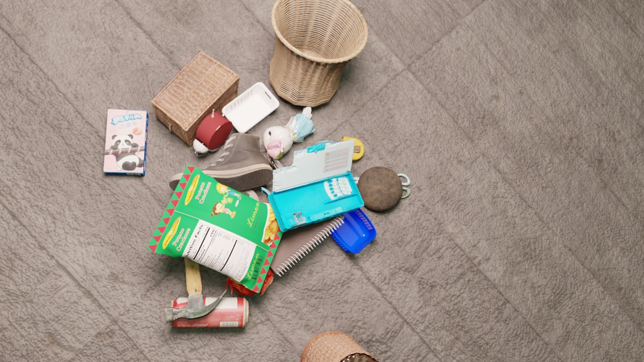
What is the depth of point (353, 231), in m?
1.128
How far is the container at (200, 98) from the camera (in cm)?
110.4
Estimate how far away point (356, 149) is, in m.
1.201
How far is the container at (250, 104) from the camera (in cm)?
116.2
